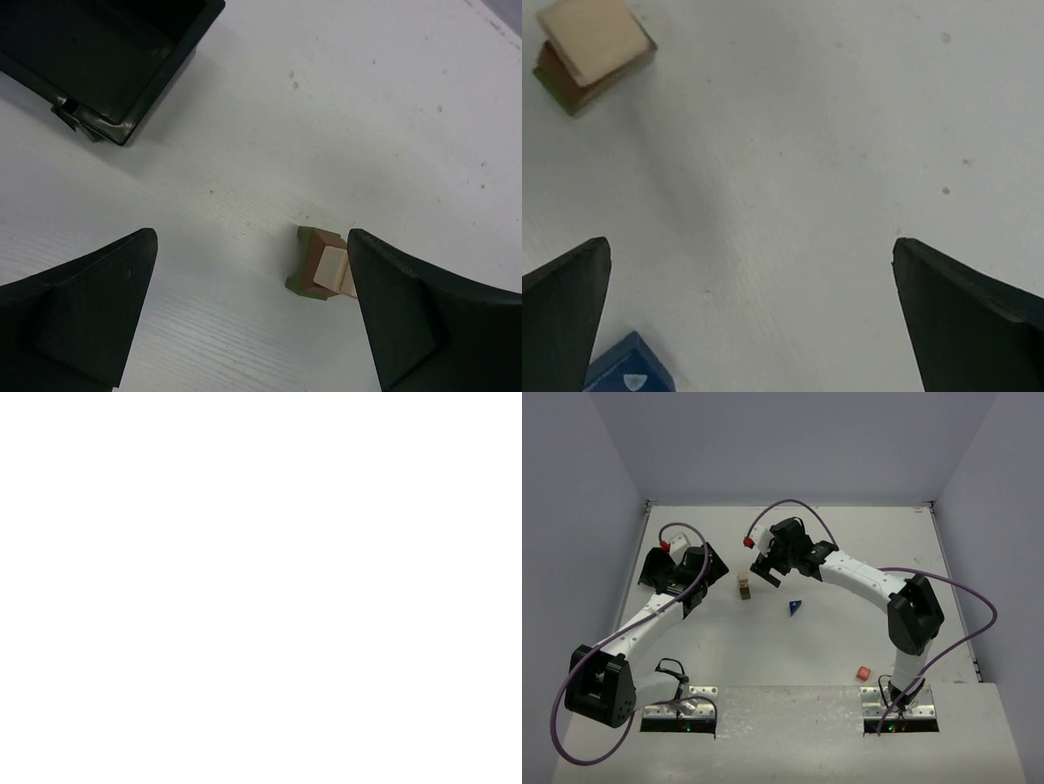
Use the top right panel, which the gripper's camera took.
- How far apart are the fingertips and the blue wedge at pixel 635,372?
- 15.4 cm.
